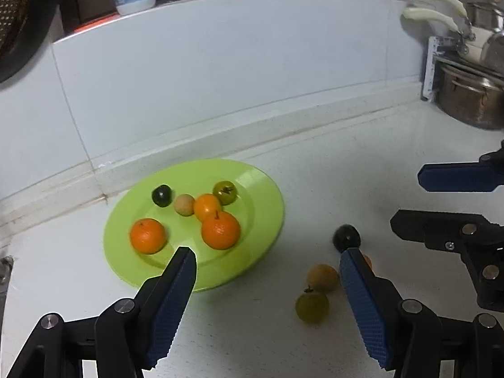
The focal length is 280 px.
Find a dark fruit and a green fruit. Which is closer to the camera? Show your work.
Dark fruit: at (347, 238), depth ~ 25.5 cm
Green fruit: at (312, 305), depth ~ 20.2 cm
Depths: 20.2 < 25.5
Closer to the camera: green fruit
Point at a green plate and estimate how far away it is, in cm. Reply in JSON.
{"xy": [257, 208], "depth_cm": 31.4}
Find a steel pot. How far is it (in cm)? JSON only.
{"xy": [474, 100], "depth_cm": 44.0}
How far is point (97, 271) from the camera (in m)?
0.263
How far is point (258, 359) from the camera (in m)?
0.187
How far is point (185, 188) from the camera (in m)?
0.363
